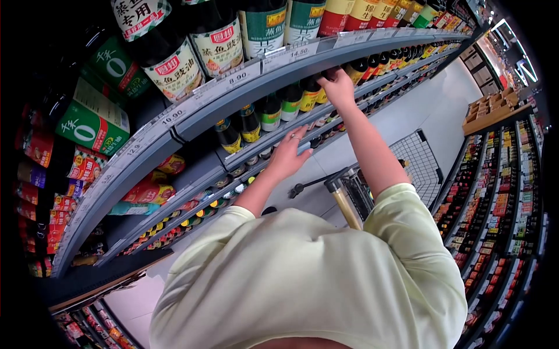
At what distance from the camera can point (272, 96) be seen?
15.50 inches

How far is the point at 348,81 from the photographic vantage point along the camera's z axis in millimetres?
329

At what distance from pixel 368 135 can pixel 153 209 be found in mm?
630

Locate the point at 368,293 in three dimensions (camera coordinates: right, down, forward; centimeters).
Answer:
(9.1, 13.2, 14.3)

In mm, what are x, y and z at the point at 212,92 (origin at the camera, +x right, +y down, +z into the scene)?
(-95, -105, 207)

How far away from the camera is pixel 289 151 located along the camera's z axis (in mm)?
405

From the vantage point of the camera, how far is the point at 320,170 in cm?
144.2

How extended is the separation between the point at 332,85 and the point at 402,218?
288mm

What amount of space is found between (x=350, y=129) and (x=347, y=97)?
0.068 m

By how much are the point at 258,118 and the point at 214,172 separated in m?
0.217

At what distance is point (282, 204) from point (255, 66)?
1.223 meters

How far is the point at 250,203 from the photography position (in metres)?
0.371

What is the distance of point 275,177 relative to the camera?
40.0 centimetres

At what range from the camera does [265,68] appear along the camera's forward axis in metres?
0.224

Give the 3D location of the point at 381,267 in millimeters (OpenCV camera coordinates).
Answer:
(121, 119, 174)

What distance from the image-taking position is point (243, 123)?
0.426m

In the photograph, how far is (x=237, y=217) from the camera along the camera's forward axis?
342 mm
